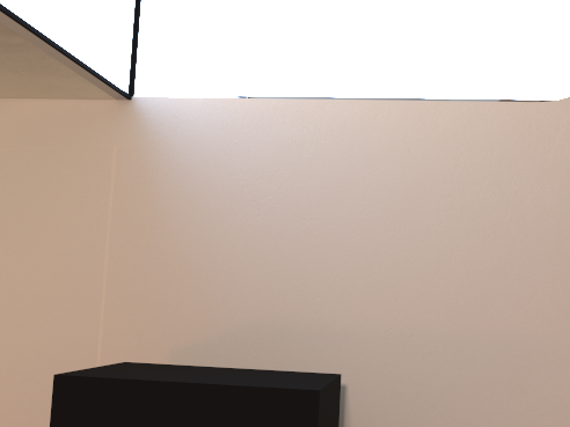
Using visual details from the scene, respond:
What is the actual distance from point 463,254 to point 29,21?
78.4 inches

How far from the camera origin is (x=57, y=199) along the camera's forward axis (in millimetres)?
4578

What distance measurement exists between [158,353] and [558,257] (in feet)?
5.71

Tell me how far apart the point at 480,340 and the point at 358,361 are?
51 centimetres

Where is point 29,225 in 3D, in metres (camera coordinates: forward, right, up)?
(4.58, -1.15, -0.05)

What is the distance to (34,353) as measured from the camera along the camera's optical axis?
14.8 feet

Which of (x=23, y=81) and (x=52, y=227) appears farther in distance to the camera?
(x=52, y=227)

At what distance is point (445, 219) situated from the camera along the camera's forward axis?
4.33m

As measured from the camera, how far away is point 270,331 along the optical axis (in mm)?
4385

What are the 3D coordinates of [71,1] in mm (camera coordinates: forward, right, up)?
(3930, -825, 818)

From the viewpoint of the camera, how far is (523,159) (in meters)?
4.32

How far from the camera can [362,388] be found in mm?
4314

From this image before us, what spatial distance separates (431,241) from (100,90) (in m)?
1.56

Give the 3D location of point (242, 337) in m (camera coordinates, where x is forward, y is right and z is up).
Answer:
(4.40, -0.18, -0.53)

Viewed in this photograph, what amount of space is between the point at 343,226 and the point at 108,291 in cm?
107

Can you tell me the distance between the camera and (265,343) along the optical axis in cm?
439

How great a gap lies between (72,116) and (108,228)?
54 centimetres

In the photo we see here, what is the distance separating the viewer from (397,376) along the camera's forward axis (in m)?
4.30

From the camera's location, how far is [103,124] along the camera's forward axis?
4591 mm

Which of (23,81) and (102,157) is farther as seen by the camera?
(102,157)
